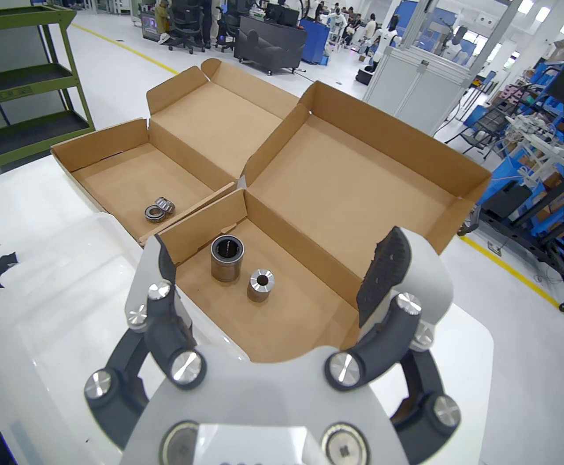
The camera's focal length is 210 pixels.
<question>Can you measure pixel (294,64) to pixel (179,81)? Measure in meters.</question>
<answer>3.414 meters</answer>
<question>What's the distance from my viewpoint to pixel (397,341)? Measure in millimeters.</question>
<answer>67 millimeters</answer>
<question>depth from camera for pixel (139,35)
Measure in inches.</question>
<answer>122.0 inches</answer>
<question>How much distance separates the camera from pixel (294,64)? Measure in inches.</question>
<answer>124.3 inches</answer>
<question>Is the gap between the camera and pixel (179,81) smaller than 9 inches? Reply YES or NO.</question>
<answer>NO</answer>
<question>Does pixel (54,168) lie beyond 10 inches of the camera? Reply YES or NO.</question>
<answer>YES</answer>
